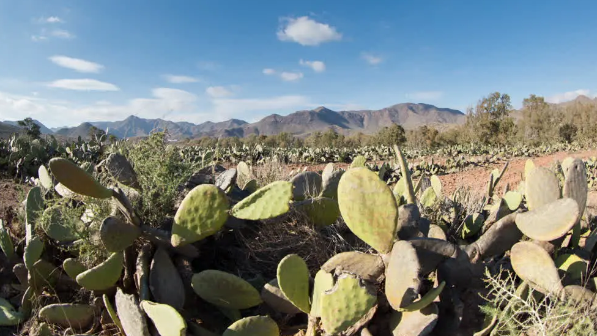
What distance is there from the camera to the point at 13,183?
19.7ft

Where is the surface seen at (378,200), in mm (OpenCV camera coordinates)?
(437, 176, 2016)

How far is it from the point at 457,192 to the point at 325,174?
1.51 m

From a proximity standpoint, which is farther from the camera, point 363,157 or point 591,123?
point 591,123

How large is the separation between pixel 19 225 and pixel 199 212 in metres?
1.98

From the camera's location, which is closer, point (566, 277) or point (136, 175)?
point (566, 277)

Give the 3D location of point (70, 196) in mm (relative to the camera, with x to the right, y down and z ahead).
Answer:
(-1629, 205, 2698)

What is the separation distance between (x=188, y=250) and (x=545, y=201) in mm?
2336

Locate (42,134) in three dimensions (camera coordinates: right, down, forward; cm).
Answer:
(-743, -96, 1096)

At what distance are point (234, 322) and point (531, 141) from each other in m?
26.9

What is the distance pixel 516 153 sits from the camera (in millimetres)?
12137

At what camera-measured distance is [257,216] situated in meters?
2.29

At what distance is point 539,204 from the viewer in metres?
2.43

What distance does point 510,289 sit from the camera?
6.83 ft

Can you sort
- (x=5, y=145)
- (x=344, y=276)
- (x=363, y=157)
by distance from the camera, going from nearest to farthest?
(x=344, y=276) < (x=363, y=157) < (x=5, y=145)

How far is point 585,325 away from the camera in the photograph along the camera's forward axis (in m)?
1.80

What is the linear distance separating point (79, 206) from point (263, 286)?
1573 millimetres

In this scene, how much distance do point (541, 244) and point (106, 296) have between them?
2.57 meters

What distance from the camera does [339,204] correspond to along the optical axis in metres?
2.13

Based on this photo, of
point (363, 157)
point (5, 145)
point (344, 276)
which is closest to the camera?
point (344, 276)

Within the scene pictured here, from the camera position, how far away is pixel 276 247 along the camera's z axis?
8.58ft

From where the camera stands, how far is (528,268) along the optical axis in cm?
205

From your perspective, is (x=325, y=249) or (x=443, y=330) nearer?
(x=443, y=330)
